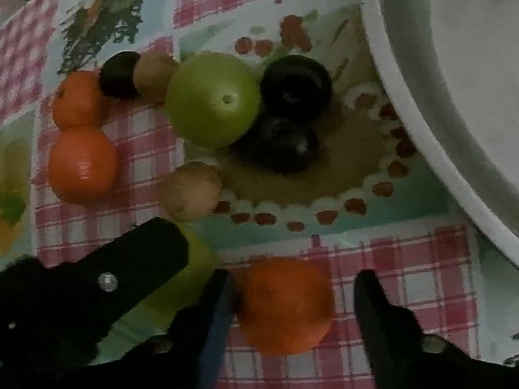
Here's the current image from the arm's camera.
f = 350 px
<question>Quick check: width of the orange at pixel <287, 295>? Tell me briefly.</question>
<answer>0.032 m wide.</answer>
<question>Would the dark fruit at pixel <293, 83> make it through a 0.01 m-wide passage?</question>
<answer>no</answer>
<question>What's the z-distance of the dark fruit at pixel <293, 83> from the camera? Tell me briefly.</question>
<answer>0.126 m or so.</answer>
